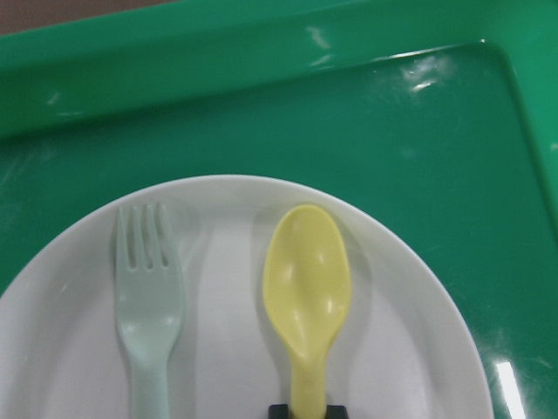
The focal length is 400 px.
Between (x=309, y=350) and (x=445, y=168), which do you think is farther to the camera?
(x=445, y=168)

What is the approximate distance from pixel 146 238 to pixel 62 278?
3.4cm

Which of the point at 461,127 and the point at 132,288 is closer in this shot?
the point at 132,288

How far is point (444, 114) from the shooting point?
179 mm

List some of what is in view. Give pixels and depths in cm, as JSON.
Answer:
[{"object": "round white plate", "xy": [227, 374], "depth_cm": 15.7}, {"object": "yellow spoon", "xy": [307, 287], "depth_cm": 15.3}, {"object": "pale grey-green fork", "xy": [148, 297], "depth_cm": 15.4}]

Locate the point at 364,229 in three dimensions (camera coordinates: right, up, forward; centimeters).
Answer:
(3.2, -0.7, 15.3)

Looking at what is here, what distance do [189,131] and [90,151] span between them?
0.043 m

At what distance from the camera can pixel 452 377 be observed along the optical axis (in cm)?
15.2

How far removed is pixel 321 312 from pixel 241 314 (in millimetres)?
32

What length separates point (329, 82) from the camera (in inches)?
7.06

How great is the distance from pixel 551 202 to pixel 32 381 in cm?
22.2

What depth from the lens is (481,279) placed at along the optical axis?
0.556 ft

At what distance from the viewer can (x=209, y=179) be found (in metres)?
0.150

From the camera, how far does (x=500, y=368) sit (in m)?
0.164

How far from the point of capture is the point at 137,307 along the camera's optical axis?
15.3 centimetres

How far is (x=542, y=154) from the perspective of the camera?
174 millimetres

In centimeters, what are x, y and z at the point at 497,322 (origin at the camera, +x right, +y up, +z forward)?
(9.0, -4.6, 16.7)
